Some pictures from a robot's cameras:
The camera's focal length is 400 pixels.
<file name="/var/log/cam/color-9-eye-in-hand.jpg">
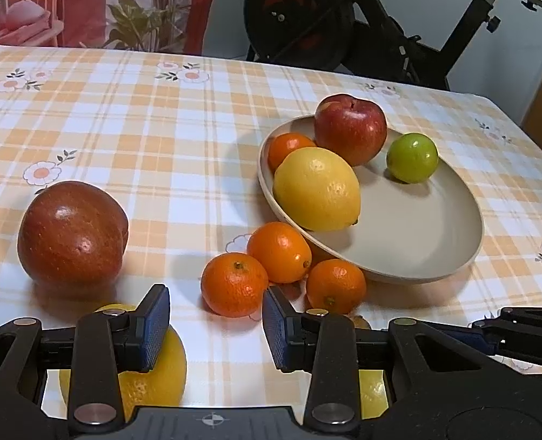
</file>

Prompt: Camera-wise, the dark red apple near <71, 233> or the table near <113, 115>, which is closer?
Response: The dark red apple

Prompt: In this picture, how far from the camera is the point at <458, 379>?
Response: 6.9 cm

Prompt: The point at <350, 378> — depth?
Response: 7.5 cm

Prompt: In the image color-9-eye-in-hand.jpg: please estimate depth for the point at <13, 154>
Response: 28.2 cm

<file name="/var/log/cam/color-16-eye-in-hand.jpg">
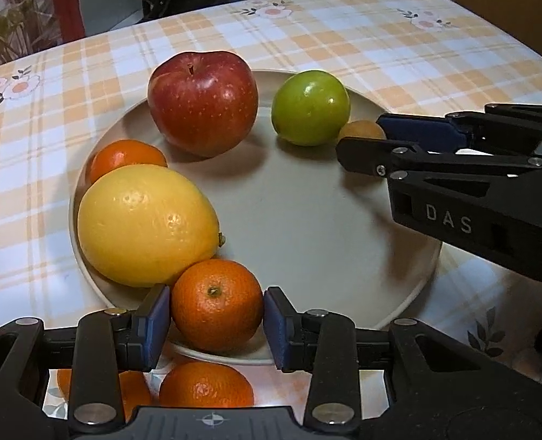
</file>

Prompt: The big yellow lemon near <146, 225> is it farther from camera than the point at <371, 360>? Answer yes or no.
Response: Yes

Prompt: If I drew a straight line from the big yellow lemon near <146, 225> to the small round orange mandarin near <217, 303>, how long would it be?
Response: 4.3 cm

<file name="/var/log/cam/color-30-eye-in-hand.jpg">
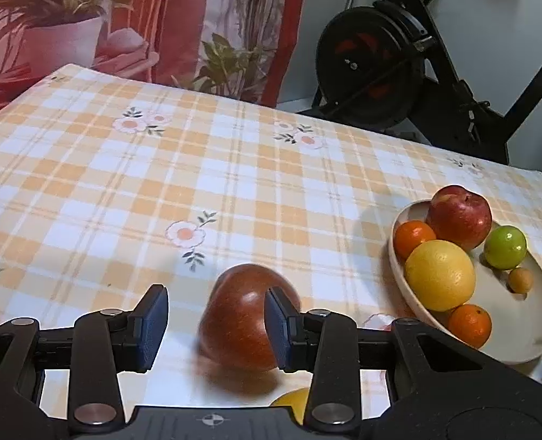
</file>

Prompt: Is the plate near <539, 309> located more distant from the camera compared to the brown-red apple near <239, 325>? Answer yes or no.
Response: Yes

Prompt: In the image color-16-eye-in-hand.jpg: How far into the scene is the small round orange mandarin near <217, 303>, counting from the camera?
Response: 13.9 cm

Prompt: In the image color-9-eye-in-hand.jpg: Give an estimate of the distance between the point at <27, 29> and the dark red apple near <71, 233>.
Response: 59.8 cm

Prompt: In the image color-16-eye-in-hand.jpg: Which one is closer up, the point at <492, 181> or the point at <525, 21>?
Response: The point at <492, 181>

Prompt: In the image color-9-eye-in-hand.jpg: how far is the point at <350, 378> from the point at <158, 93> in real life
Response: 38.5 cm

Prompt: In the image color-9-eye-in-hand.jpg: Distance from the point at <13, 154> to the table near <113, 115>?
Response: 10.5 cm

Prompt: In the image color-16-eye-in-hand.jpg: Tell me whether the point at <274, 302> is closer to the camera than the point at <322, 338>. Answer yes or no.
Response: No

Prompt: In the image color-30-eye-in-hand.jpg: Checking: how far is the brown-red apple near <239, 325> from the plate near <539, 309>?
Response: 31.2 cm

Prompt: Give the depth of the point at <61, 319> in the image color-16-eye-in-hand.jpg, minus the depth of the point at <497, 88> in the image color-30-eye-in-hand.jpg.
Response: -113.0 cm

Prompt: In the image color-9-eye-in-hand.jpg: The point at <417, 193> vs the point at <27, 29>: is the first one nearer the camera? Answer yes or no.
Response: Yes

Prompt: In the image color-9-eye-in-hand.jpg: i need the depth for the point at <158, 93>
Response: 39.7 cm

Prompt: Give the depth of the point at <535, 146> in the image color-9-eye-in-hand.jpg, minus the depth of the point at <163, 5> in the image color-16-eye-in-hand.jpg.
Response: -70.5 cm

